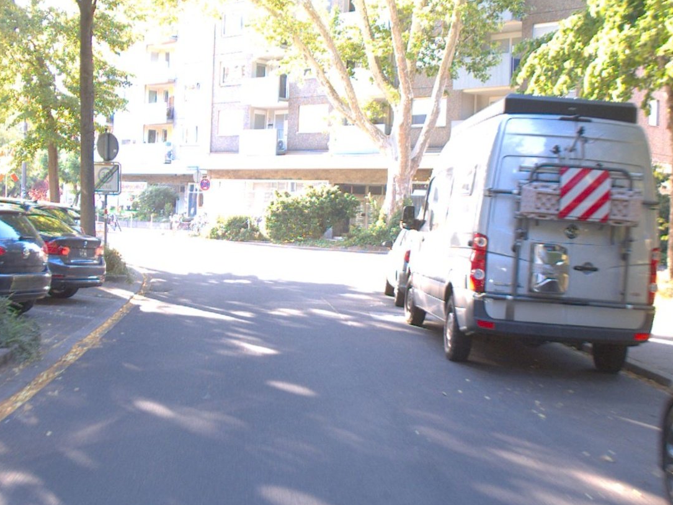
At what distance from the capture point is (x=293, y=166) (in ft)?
172

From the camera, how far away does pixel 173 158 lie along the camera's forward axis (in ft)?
232

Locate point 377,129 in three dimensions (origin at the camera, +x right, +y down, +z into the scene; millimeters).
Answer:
(2009, -5751, 49272)

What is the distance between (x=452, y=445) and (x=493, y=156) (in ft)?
13.5

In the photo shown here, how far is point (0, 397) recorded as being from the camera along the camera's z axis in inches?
321

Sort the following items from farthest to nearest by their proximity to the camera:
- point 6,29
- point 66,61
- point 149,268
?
point 66,61, point 6,29, point 149,268

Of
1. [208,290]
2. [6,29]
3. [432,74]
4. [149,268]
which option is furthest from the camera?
[432,74]

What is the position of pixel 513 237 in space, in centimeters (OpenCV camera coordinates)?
(179, -14, 1026)

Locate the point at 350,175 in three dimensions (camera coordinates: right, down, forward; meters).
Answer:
(0.73, -3.74, 51.42)

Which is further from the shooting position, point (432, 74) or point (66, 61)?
point (432, 74)

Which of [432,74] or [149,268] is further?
[432,74]

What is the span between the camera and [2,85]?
3619 cm

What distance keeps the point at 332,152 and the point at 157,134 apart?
26462 mm

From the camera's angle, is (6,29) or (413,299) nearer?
(413,299)

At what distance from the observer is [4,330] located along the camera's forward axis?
977 cm

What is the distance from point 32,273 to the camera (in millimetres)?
12783

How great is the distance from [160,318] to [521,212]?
6.26 m

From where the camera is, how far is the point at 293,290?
1991 cm

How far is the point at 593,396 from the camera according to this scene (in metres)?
9.55

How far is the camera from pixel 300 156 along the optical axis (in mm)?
51918

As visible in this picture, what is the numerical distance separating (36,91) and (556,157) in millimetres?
24026

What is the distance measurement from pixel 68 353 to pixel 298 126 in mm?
44172

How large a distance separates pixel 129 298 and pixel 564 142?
30.3 feet
